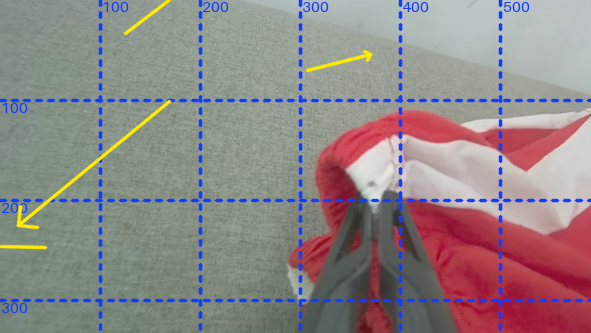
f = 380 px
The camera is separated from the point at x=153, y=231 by 5.9 inches.
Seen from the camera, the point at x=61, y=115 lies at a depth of 7.0 inches.
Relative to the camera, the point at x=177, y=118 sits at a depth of 7.4 inches.
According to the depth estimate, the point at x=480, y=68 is 12.4 inches from the camera.
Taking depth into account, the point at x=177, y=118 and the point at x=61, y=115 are 1.7 inches apart.
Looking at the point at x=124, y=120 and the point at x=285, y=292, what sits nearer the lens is the point at x=285, y=292.
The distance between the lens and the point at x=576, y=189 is 6.5 inches.
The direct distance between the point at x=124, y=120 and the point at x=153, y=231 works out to 2.3 inches.
